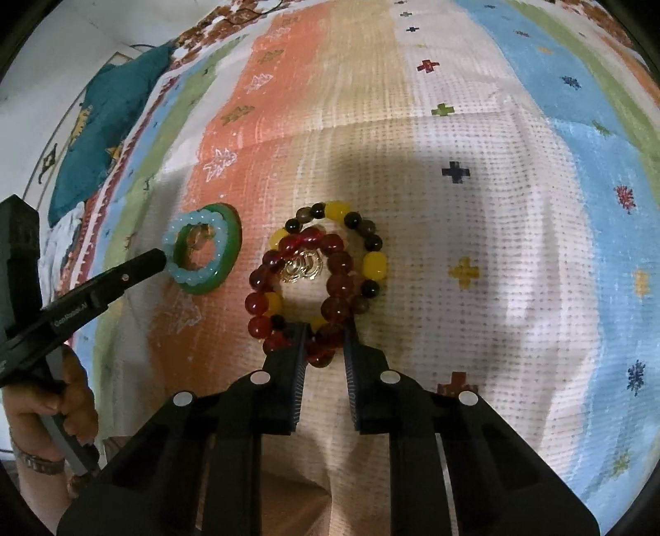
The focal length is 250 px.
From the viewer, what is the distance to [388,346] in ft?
0.38

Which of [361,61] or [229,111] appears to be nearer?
[361,61]

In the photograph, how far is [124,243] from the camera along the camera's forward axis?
0.806ft

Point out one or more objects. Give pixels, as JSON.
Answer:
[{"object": "teal cushion", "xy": [103, 123]}, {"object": "red bead bracelet", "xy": [338, 284]}]

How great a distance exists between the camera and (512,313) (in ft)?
0.32

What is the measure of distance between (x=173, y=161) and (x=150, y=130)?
0.745 ft

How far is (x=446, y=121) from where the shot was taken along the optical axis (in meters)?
0.13

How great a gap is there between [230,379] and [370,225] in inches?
4.94

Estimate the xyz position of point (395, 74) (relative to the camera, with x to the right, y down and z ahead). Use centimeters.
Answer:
(5.6, -16.3, 16.0)

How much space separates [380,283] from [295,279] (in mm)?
48

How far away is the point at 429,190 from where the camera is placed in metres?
0.13

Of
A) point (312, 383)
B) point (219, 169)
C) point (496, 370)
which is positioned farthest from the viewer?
point (219, 169)

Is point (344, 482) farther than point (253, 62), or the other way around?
point (253, 62)

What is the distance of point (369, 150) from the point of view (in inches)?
5.81

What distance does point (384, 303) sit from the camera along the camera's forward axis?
4.82 inches

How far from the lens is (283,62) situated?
0.23 metres

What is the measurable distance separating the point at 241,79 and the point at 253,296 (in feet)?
0.98

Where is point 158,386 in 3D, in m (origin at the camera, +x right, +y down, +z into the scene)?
(-0.145, 0.098, 0.163)
